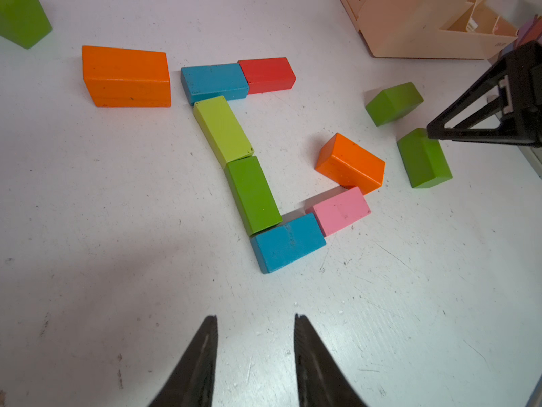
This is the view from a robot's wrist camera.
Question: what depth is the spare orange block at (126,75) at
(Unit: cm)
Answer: 16.3 cm

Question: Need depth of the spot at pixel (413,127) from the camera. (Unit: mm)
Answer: 326 mm

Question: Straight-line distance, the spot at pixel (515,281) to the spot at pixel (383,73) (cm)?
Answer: 30.1 cm

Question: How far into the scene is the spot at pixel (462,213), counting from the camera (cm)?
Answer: 30.4 cm

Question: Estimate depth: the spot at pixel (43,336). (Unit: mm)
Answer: 126 mm

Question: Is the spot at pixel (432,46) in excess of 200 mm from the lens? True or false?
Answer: true

